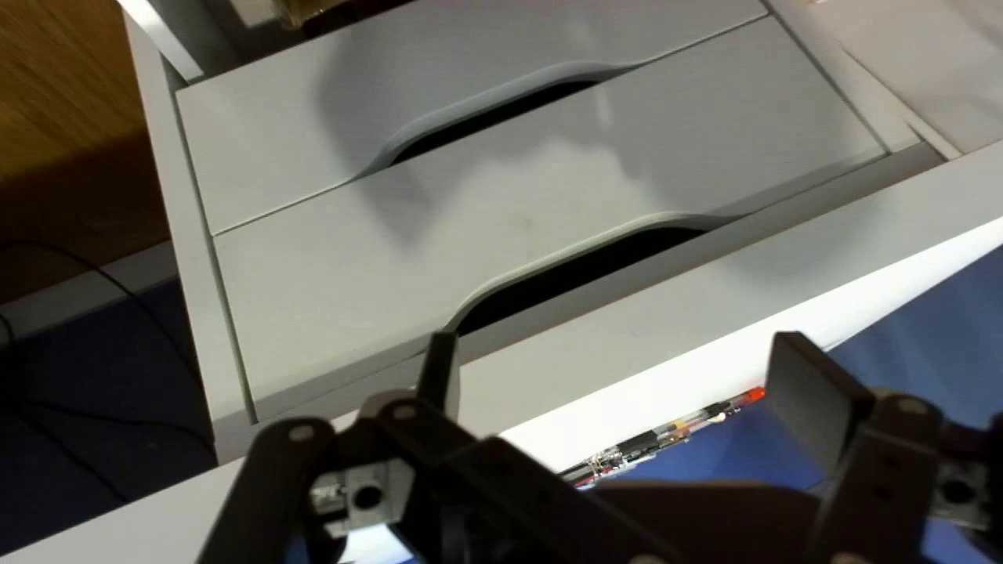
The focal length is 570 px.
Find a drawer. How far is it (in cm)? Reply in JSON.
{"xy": [691, 142], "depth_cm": 29.5}
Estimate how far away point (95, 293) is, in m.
1.137
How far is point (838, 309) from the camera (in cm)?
29.7
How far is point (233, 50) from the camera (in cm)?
39.1
